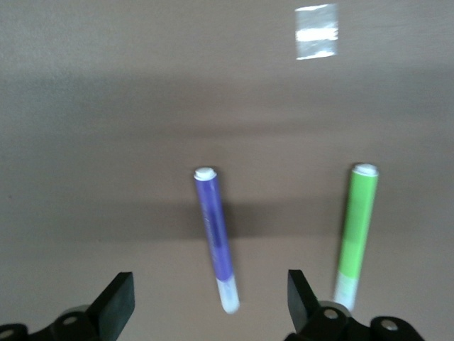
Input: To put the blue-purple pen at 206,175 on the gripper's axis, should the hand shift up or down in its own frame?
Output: up
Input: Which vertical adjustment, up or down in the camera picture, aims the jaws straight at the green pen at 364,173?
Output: up
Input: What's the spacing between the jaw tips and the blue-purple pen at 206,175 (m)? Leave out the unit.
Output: 0.072
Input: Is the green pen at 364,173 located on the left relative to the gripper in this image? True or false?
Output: false
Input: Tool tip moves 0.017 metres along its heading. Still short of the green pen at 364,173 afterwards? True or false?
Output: true
